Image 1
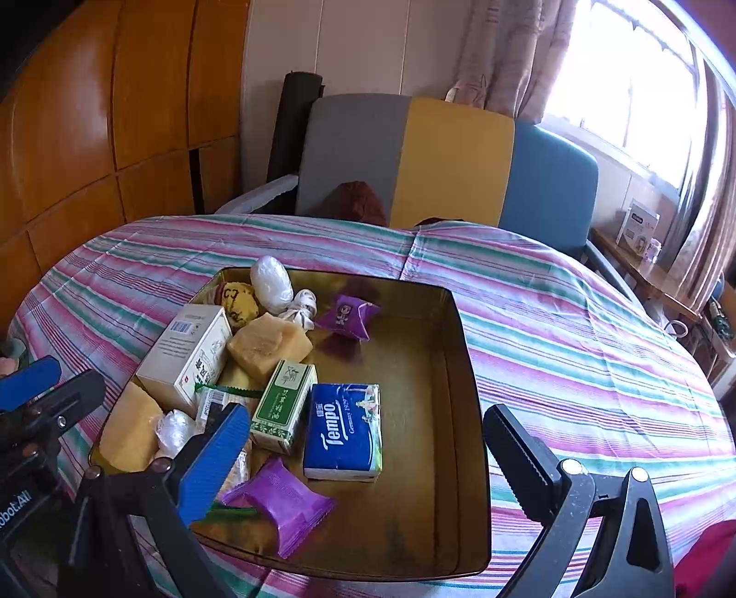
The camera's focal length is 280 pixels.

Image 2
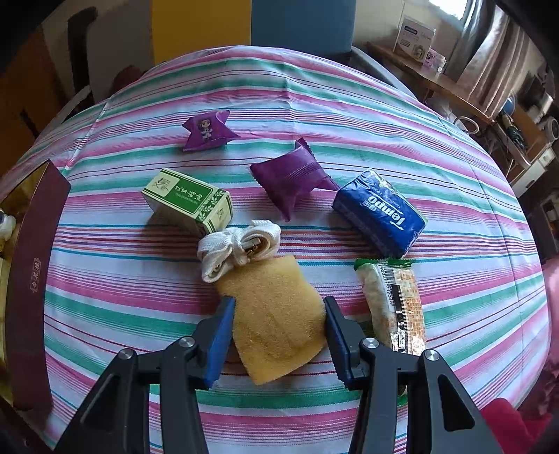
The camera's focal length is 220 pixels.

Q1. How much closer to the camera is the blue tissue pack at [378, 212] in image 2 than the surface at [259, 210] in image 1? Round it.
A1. 79 cm

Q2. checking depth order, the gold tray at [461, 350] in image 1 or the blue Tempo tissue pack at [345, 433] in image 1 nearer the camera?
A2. The blue Tempo tissue pack

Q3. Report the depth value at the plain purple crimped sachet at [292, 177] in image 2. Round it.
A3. 16 cm

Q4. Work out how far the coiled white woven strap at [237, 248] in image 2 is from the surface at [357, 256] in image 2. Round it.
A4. 10 cm

